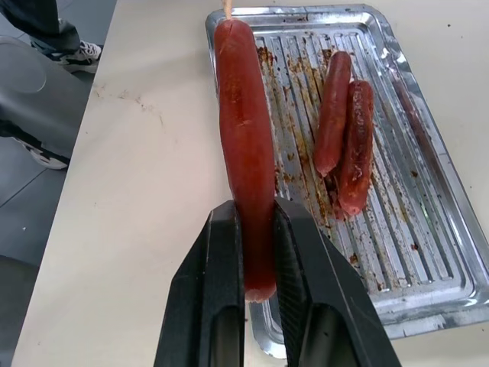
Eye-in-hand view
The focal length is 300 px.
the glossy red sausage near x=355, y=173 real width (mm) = 17
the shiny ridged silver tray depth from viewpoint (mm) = 185
